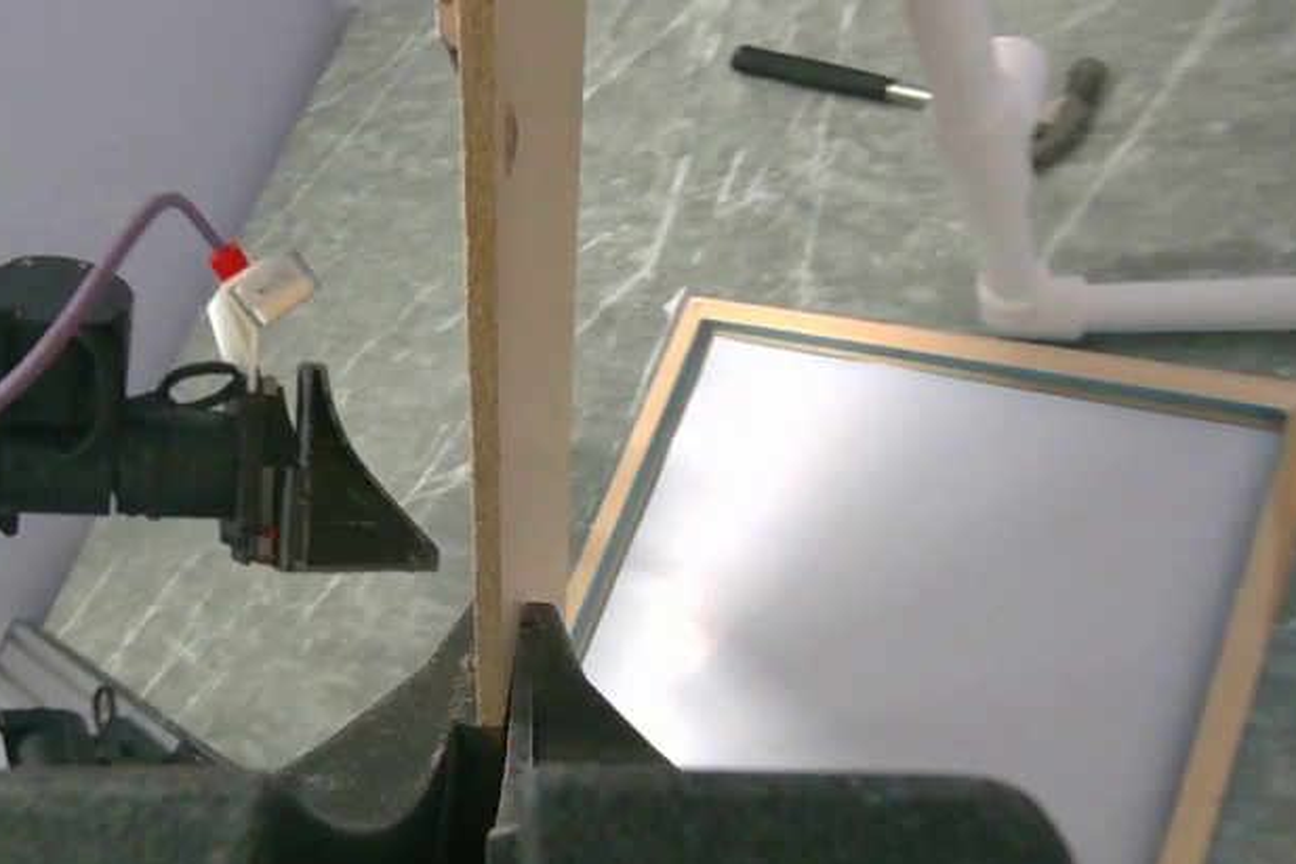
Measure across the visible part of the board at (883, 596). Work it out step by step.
Real size ≈ 33.9 cm
Endpoints: (600, 514), (1249, 703)
Size in pixels = √((1249 - 600)² + (703 - 514)²) = 676 px
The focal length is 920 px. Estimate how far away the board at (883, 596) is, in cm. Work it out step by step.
Depth = focal length × real size / size in pixels = 920 × 33.9 / 676 = 46.1 cm
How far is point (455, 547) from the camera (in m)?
0.643
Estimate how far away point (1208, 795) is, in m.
0.392
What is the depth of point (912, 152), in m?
0.573
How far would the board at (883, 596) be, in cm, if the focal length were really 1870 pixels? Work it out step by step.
Depth = focal length × real size / size in pixels = 1870 × 33.9 / 676 = 93.8 cm
